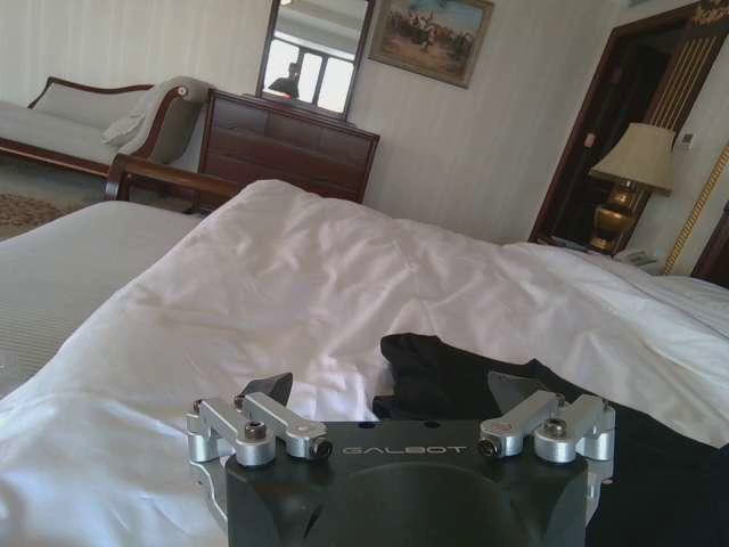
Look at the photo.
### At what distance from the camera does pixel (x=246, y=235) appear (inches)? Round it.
~37 inches

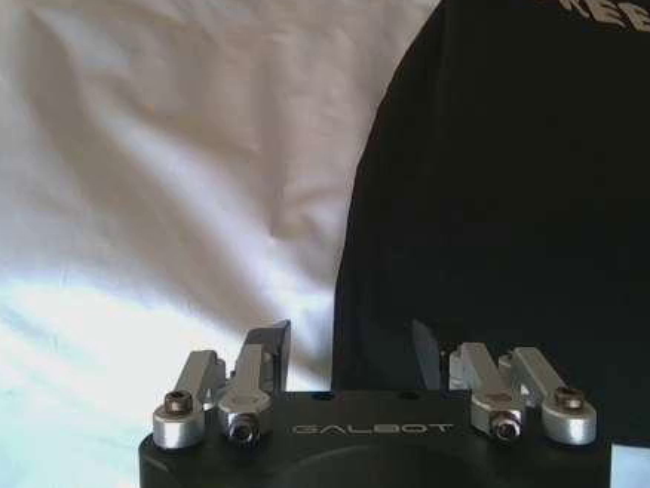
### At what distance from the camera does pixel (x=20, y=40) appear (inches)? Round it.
~12 inches

